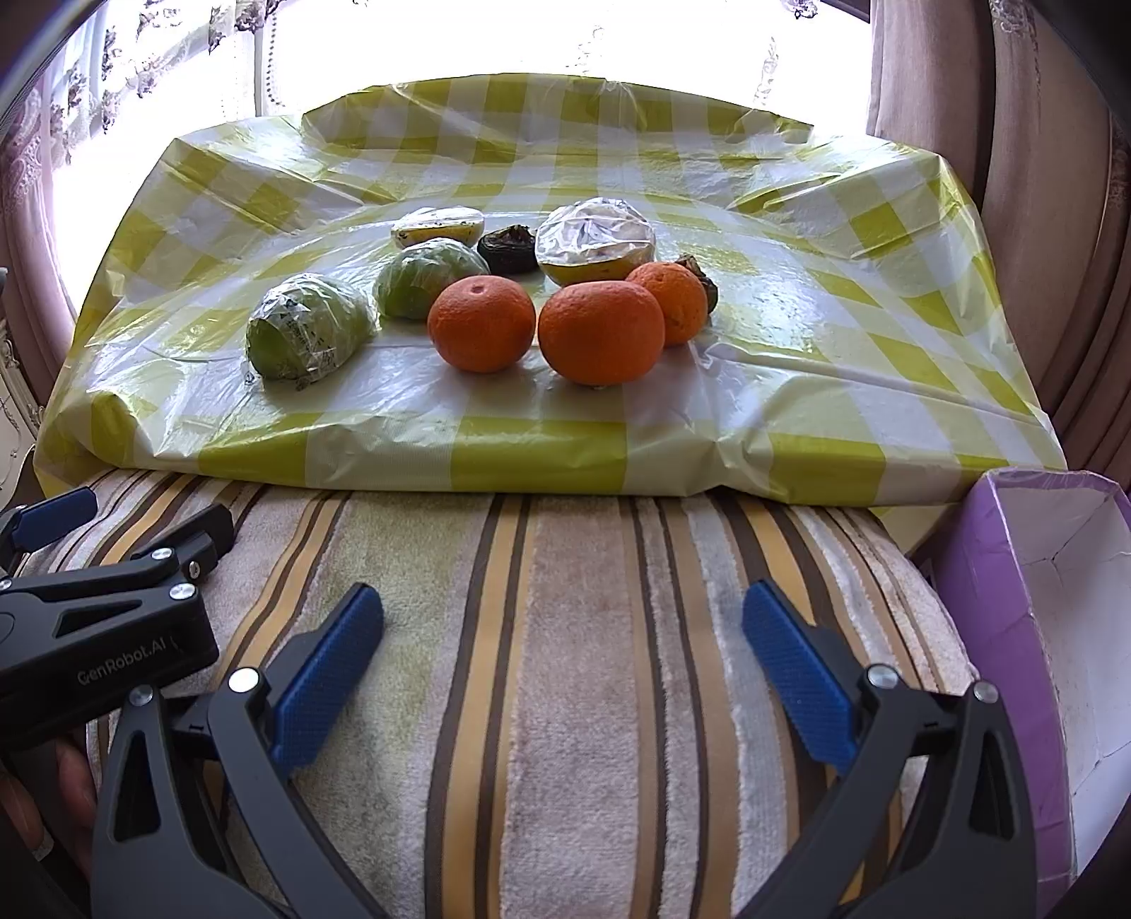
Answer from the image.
If the green fruit at <406, 288> were pushed directly away from the orange at <599, 330>, would it move to the left or right in the image? Answer in JSON.
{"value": "left"}
If the orange at <599, 330> is nudged a bit to the right in the camera view, does the horizontal gap between it and the green fruit at <406, 288> shrink? Answer in JSON.
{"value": "no"}
